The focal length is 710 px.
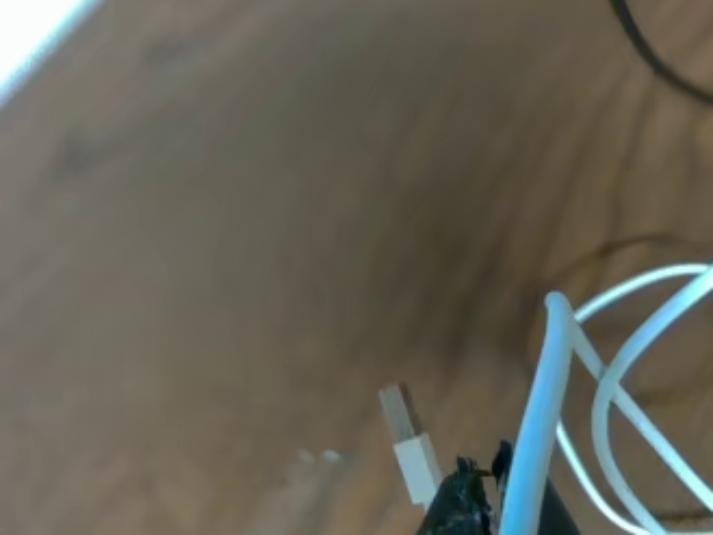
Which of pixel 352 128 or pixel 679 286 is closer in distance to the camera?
pixel 679 286

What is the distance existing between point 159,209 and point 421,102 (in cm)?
14.1

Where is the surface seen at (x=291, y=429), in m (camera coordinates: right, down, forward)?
(-0.025, 0.068, 0.299)

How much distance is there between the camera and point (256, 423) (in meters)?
0.307

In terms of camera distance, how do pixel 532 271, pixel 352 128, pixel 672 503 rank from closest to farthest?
1. pixel 672 503
2. pixel 532 271
3. pixel 352 128

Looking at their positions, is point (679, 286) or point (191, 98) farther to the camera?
point (191, 98)

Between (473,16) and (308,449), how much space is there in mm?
213

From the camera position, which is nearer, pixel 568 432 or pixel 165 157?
pixel 568 432

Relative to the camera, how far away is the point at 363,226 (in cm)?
31.9

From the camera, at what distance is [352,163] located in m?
0.333

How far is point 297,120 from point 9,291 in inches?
6.81

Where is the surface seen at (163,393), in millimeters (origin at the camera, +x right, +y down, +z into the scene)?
(-84, 56, 332)

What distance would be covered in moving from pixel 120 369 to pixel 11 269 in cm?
9.6

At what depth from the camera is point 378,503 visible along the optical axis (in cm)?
27.4

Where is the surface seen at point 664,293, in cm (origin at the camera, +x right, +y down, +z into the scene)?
(11.8, 1.0, 25.4)

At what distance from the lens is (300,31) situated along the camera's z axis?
1.228 ft

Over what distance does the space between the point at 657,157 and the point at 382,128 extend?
0.126 m

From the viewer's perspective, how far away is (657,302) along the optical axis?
0.254 meters

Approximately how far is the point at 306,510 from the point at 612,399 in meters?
0.128

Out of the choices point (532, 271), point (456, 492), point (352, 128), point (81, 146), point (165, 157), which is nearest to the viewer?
point (456, 492)

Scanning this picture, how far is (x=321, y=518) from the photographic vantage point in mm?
281

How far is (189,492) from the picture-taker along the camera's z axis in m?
0.309

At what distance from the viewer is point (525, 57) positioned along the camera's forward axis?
314 mm
